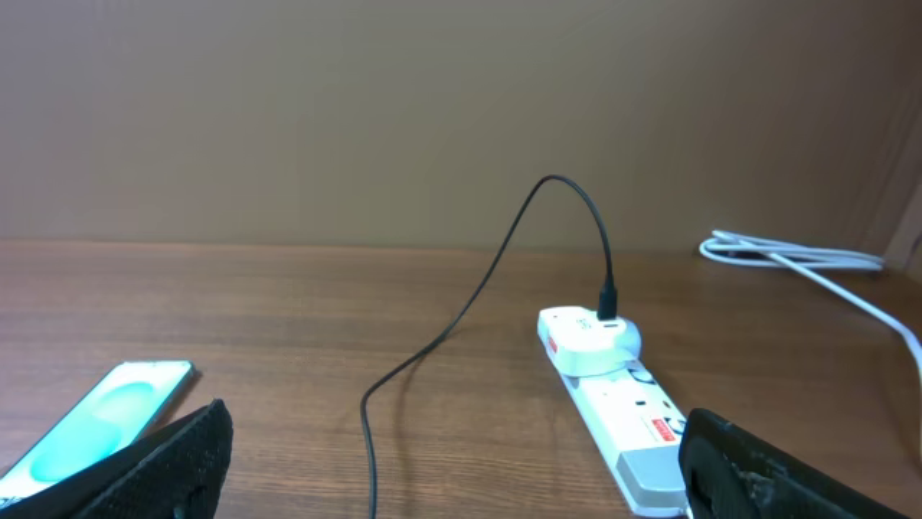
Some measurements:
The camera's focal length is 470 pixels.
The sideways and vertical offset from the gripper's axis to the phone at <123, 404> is 10.1 inches left and 7.0 inches down.
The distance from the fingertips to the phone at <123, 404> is 14.6 inches.
